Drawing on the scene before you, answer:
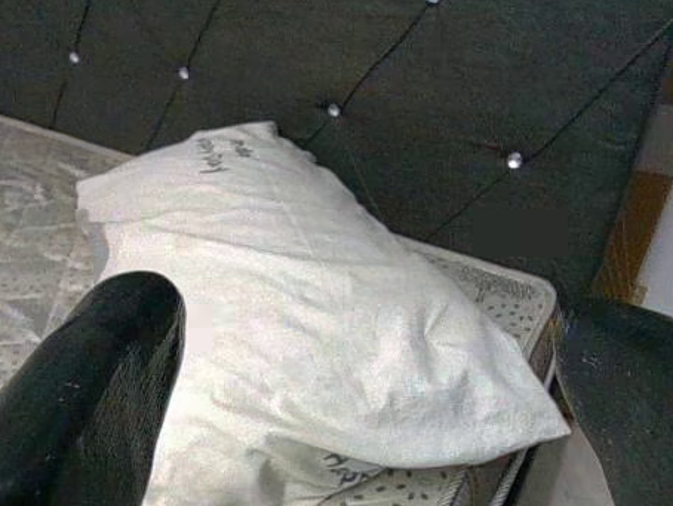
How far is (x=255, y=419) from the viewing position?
439 mm

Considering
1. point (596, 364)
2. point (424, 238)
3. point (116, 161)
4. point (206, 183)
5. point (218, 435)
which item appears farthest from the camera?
point (116, 161)

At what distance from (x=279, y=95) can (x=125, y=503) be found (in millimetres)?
863

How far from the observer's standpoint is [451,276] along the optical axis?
2.653ft

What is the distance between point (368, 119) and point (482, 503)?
0.516 m

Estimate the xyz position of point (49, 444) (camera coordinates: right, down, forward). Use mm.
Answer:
(-30, 20, 60)

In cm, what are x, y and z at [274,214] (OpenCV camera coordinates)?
(-6.2, -3.9, 60.4)

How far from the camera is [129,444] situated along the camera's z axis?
7.9cm

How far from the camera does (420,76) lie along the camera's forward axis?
773 mm

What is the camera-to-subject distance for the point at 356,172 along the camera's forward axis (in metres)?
0.887

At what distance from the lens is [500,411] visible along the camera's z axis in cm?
48.0

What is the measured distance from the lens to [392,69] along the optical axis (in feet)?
2.592

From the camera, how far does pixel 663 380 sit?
0.245 ft

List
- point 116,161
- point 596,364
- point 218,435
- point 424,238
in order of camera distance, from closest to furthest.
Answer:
point 596,364, point 218,435, point 424,238, point 116,161

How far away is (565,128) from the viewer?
0.709 m

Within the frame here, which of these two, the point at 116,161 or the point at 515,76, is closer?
the point at 515,76

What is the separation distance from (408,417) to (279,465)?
0.106 m

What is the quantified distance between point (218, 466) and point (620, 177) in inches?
21.75

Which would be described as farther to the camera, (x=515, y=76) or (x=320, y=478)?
(x=515, y=76)

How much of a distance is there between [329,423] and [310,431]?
0.016 meters

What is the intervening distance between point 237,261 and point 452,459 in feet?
0.814

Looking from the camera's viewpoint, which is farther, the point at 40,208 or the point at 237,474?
the point at 40,208

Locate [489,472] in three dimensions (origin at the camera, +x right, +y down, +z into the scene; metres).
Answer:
(0.148, 0.212, 0.571)
